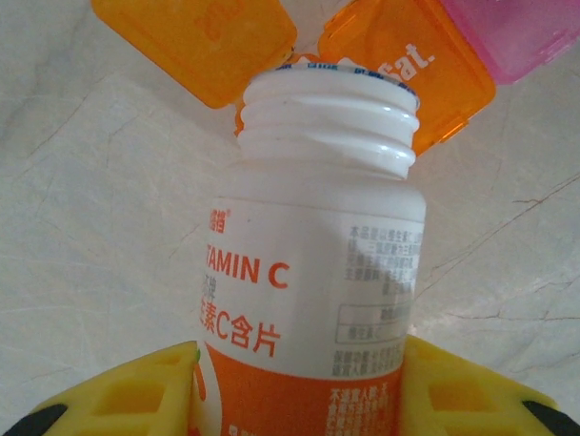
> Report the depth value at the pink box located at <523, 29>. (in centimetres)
8.5 cm
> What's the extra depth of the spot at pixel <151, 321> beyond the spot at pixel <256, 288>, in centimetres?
7.3 cm
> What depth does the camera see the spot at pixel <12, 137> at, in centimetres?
12.9 cm
